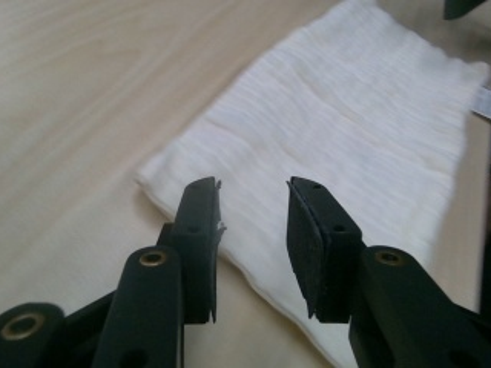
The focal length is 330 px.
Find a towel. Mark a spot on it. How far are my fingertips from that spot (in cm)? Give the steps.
Where the fingertips would meet: pixel (249, 206), depth ≈ 11.4 cm
Towel: pixel (341, 112), depth ≈ 22.5 cm
Ahead = object depth - fingertip depth = 22.5 - 11.4 = 11.1 cm
Right of the fingertips ≈ 7.2 cm
Down from the fingertips ≈ -5.6 cm
Total distance = √(ahead² + right² + down²) = √(11.1² + 7.2² + (-5.6)²) = 14.4 cm
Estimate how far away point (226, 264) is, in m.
0.15
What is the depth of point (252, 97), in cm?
19.9
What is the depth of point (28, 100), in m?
0.17
